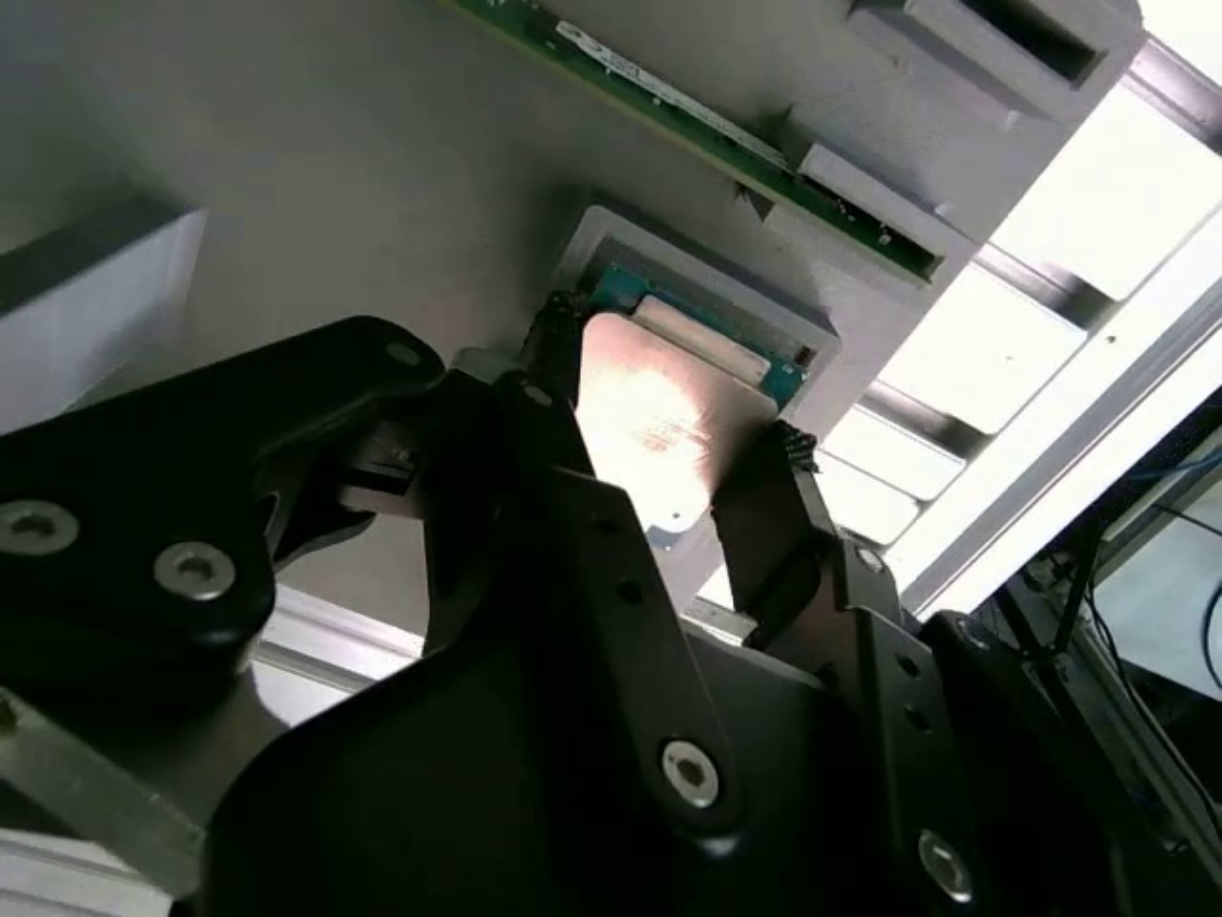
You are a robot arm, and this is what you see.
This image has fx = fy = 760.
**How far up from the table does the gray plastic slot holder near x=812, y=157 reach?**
About 1.2 in

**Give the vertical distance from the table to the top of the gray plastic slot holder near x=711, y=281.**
About 0.7 in

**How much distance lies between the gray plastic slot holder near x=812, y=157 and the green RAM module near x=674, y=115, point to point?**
About 0.9 in

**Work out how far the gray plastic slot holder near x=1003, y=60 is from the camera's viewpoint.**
About 4.5 in

